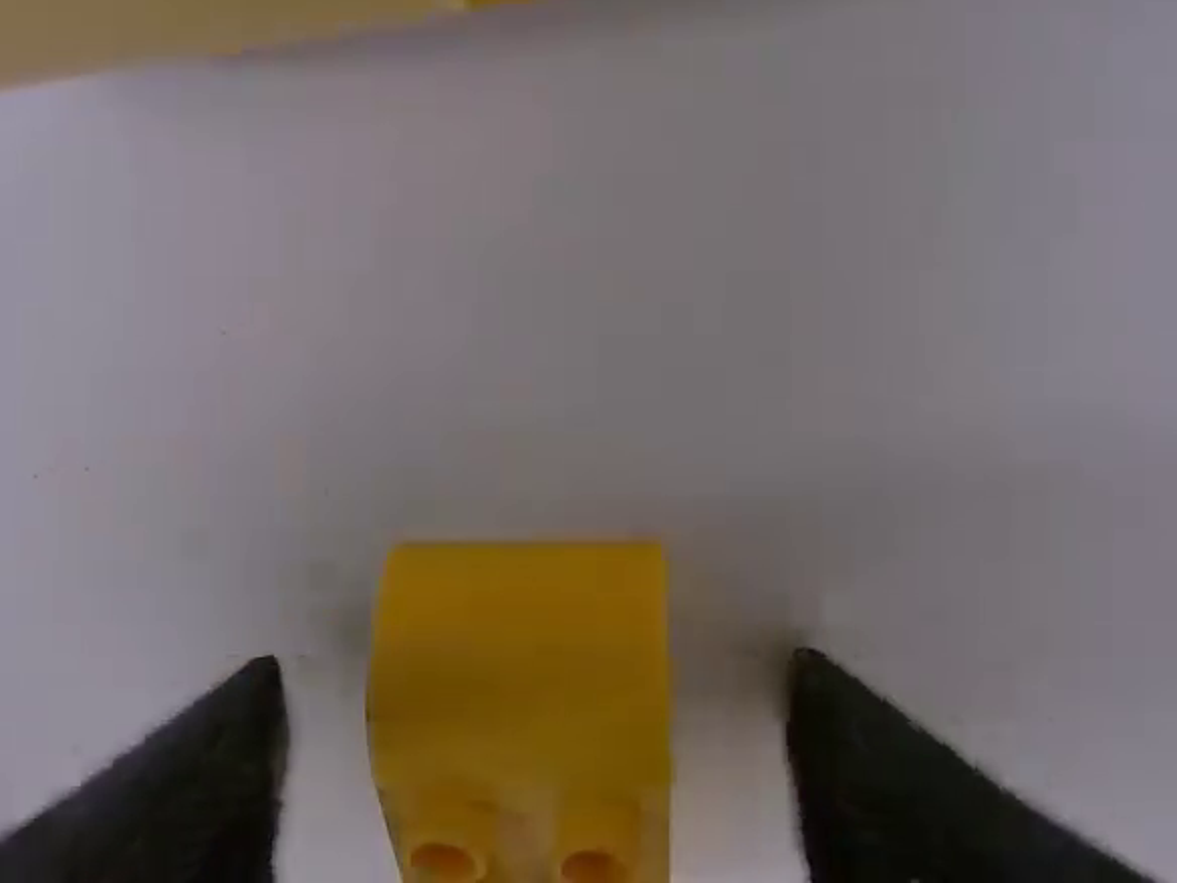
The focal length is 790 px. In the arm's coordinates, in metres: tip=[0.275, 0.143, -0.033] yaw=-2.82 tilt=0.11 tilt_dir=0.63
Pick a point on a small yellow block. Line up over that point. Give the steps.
Small yellow block: at (516, 664)
Where the gripper would land: (540, 698)
Error right in the image: about -0.001 m
Error up in the image: about 0.016 m
Image right, in the arm's axes = (cos(yaw), sin(yaw)) = (cos(-2.82), sin(-2.82)) = (-0.949, -0.316)
Image up, in the arm's axes = (-sin(yaw), cos(yaw)) = (0.316, -0.949)
Move = error right * image right + error up * image up = -0.001 * (-0.949, -0.316) + 0.016 * (0.316, -0.949) = (0.006, -0.015) m
New position = tip + move = (0.275, 0.143) + (0.006, -0.015) = (0.281, 0.128) m
Length of the move = sqrt(0.006^2 + (-0.015)^2) = 0.016 m
Lined up to begin with (within 0.02 m)? 0.016 < 0.02, so yes
